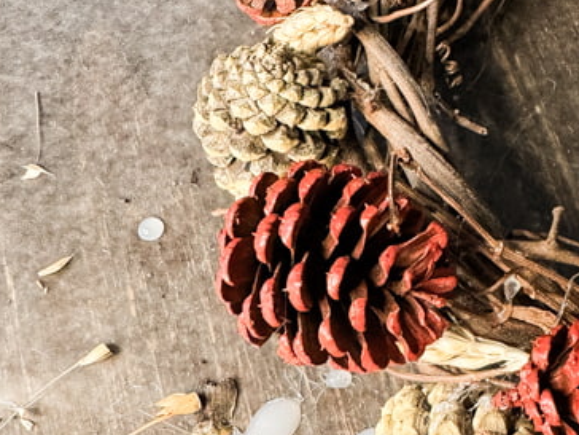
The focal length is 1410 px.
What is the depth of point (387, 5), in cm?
22.6
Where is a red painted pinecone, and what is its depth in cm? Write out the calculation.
Position in the image: (334, 270)
Opposite edges: (223, 228), (446, 321)
Apparent size = √((446 − 223)² + (321 − 228)²) = 242 px
Actual size ≈ 3.3 cm
Distance = focal length × actual size / apparent size = 1410 × 3.3 / 242 = 19.2 cm
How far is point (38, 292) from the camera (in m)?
0.228
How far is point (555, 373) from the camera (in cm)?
19.6
